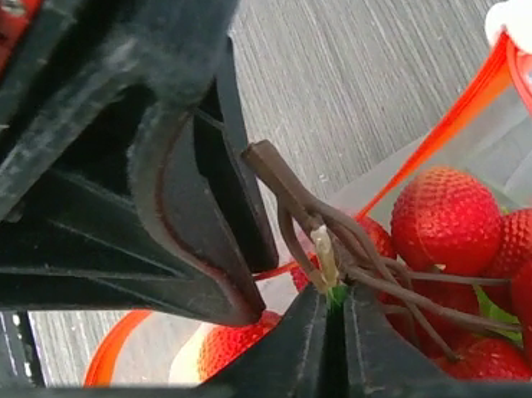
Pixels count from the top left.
<question>How far from the white slider near (521, 16) is the food near (445, 227)? A rough figure will do.</question>
<answer>0.06 meters.</answer>
<question>Jaw opening for the food near (445, 227)? A rough figure will do.</question>
<answer>0.03 meters.</answer>
<question>Which one is farther, camera-wise: the white slider or the food near (445, 227)?</question>
<answer>The food.</answer>
